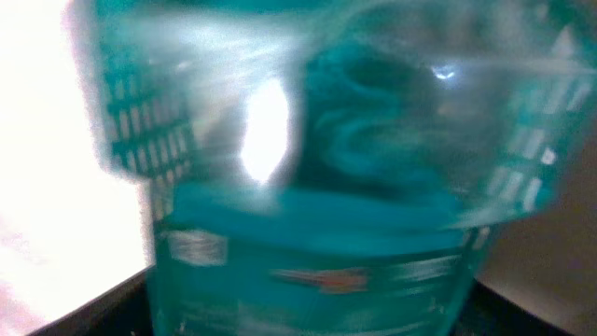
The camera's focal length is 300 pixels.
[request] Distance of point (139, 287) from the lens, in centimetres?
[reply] 7.5 cm.
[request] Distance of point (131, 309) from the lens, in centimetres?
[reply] 7.1 cm.
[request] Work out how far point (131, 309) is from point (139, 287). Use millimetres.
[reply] 5 mm.
